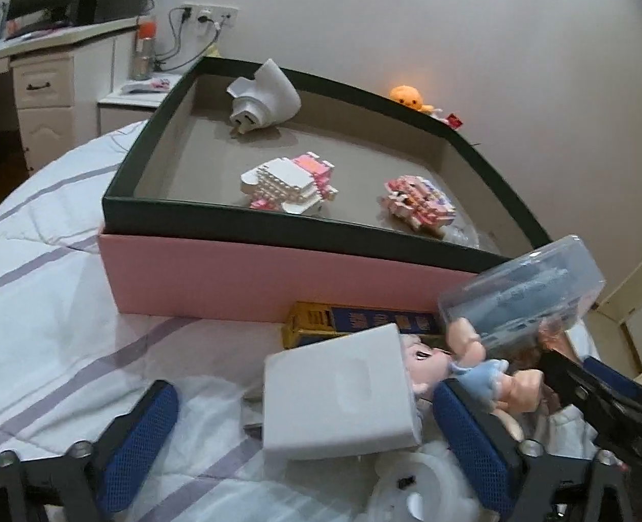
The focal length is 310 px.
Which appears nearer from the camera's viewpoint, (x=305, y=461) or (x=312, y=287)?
(x=305, y=461)

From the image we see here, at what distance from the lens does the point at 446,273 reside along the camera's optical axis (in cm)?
13.3

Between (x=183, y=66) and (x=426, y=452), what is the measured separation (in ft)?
4.851

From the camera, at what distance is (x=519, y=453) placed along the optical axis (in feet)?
0.192

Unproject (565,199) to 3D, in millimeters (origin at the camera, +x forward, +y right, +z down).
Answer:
(1480, 1512, -426)

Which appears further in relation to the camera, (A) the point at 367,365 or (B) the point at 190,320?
(B) the point at 190,320

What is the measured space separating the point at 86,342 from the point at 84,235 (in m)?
0.065

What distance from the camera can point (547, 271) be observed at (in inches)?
4.71

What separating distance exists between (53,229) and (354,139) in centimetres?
28.2

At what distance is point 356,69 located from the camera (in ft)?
3.728

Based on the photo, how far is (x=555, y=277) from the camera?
0.117m

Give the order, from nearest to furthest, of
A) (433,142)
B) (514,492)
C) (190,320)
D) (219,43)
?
(514,492) → (190,320) → (433,142) → (219,43)

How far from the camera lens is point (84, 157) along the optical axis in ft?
0.568

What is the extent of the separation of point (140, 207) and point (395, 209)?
0.170 m

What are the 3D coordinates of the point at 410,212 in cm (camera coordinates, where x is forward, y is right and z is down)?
(21.5, 6.4, -3.5)

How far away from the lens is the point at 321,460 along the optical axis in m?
0.102

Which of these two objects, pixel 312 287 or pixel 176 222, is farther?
pixel 312 287

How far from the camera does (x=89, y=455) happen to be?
5.2cm

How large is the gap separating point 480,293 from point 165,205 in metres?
0.131

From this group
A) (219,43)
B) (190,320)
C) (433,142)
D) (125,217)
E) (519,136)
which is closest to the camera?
(125,217)

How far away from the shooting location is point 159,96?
0.905m

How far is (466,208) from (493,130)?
1345mm

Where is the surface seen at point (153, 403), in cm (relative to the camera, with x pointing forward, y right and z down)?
(8.2, -5.3, 4.4)
